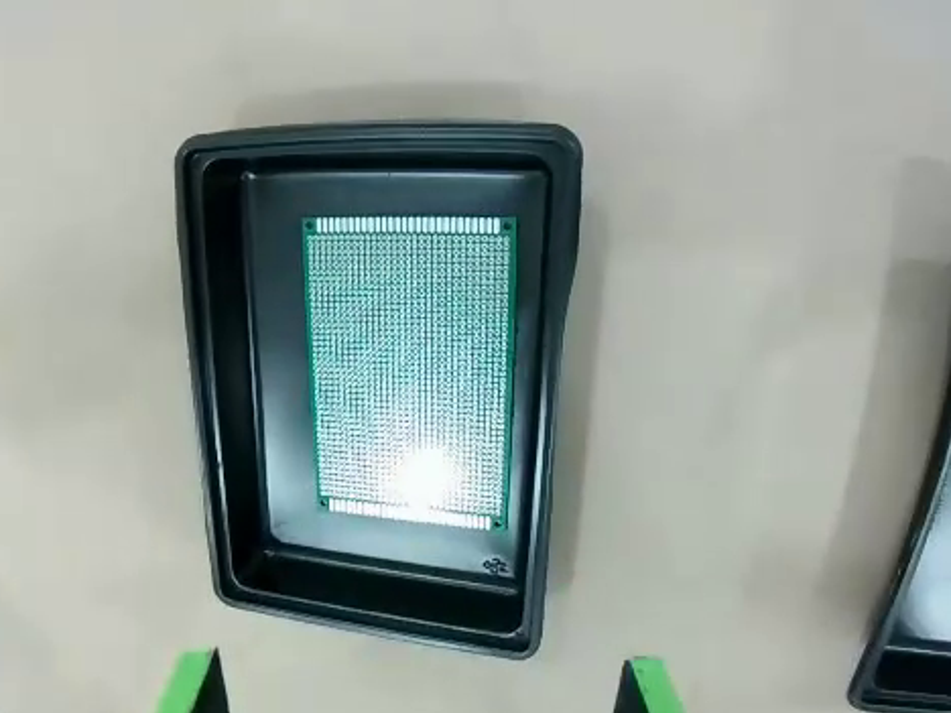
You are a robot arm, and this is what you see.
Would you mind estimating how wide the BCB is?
0.078 meters.

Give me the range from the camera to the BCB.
0.271 meters.

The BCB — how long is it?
0.120 meters.

